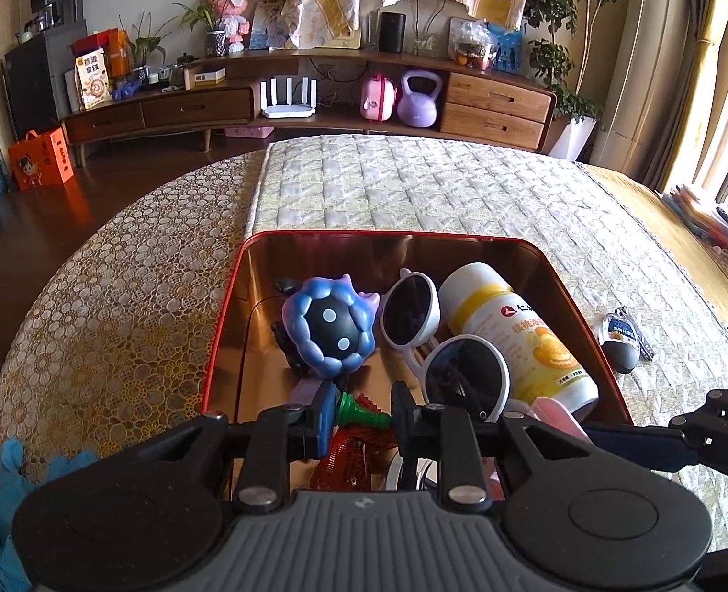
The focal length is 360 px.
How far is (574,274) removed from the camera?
11.61 inches

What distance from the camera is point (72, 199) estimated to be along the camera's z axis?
1.245m

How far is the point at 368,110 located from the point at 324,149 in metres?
1.210

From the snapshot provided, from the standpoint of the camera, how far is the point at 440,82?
1.332m

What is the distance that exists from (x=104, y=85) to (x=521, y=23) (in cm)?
215.2

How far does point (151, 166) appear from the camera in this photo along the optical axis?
4.664ft

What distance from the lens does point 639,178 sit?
54.81 inches

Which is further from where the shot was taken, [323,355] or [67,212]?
[67,212]

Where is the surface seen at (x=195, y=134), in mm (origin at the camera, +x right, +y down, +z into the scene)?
(-893, -861, 1620)

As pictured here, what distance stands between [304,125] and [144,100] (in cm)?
81.0

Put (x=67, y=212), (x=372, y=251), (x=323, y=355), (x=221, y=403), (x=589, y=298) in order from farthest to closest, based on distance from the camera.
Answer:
(x=67, y=212) → (x=589, y=298) → (x=372, y=251) → (x=323, y=355) → (x=221, y=403)

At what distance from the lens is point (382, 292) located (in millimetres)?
231

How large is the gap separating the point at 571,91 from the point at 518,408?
184.0 cm

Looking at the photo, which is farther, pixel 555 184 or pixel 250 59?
pixel 250 59

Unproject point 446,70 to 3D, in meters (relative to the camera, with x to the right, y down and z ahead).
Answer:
(0.349, -0.961, 1.279)

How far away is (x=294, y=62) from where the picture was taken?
137.3 centimetres

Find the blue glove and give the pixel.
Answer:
[5,468]

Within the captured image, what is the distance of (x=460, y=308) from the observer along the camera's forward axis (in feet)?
0.622
